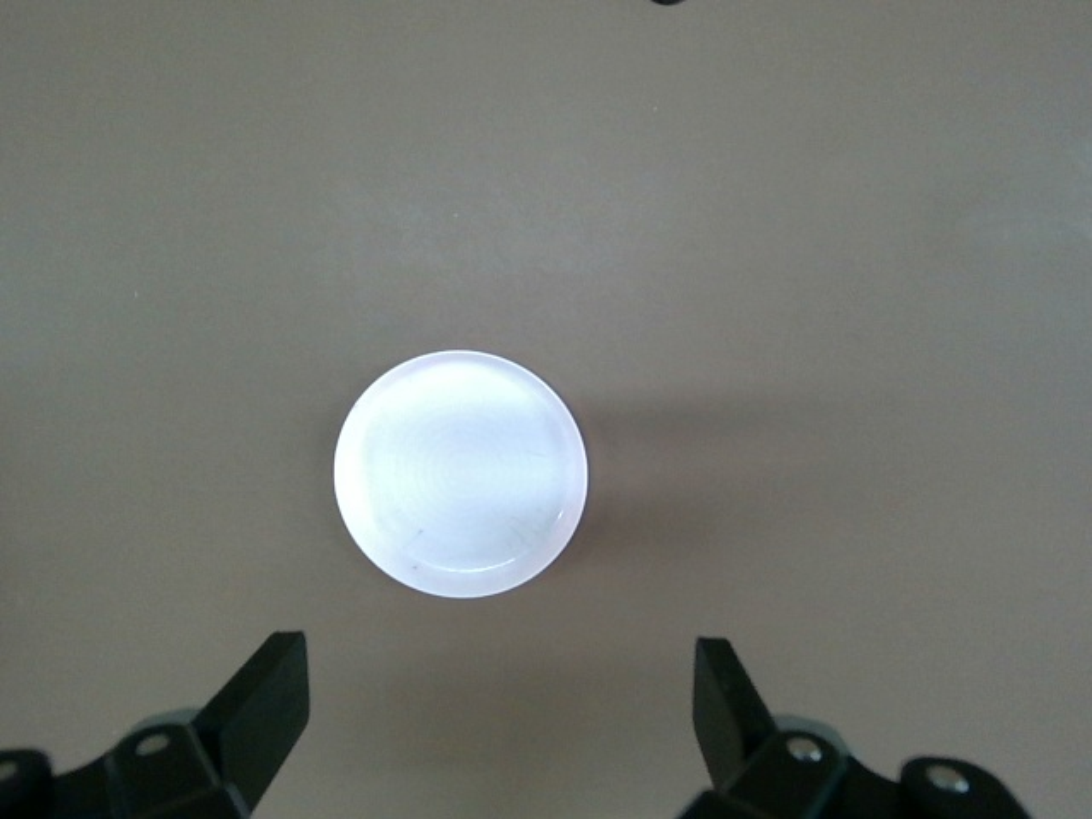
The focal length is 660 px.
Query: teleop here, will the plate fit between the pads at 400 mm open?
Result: Yes
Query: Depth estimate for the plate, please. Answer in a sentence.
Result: It's 496 mm away.
